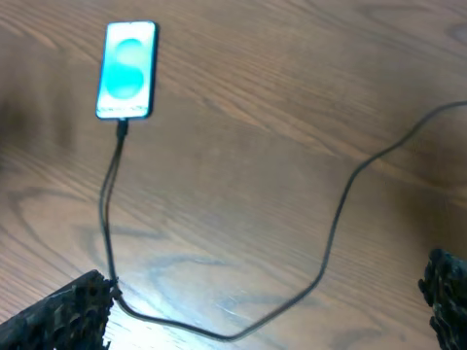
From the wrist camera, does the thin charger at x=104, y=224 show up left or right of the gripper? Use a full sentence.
With the gripper as reference, the thin charger at x=104, y=224 sits to the left.
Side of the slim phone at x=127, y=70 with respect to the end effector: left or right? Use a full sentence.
To reach the slim phone at x=127, y=70, the hand has to go left.
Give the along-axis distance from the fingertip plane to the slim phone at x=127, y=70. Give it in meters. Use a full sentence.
The gripper's remaining advance to be level with the slim phone at x=127, y=70 is 0.392 m.
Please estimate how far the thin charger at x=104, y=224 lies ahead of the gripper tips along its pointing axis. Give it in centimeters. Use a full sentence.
The along-axis distance from the fingertips to the thin charger at x=104, y=224 works out to 26.1 cm.
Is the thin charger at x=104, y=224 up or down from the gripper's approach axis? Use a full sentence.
For pointing at the thin charger at x=104, y=224, the required vertical shift in the gripper's frame is down.
